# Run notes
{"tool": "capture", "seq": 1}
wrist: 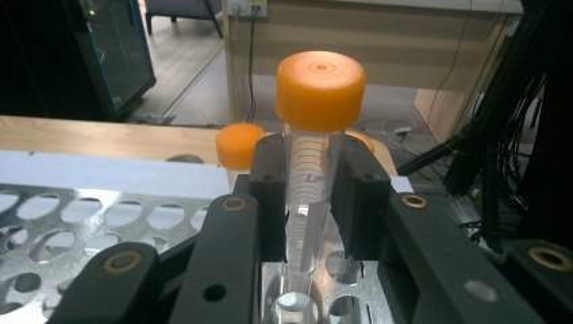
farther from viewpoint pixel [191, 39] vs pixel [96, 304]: pixel [191, 39]
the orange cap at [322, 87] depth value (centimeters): 6
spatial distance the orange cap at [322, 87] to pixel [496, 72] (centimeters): 124
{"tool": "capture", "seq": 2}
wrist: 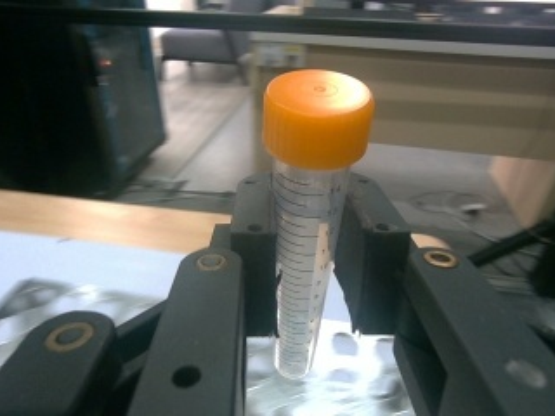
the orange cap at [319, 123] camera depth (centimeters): 6
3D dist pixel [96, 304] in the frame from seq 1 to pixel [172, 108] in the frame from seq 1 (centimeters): 193
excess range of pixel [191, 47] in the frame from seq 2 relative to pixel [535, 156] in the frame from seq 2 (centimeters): 178
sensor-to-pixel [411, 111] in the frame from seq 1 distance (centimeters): 199
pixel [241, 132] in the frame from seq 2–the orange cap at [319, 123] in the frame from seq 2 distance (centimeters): 242
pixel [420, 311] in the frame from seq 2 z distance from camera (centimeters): 7
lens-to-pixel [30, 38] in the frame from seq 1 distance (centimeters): 108
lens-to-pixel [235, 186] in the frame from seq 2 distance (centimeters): 185
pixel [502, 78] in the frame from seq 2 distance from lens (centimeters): 126
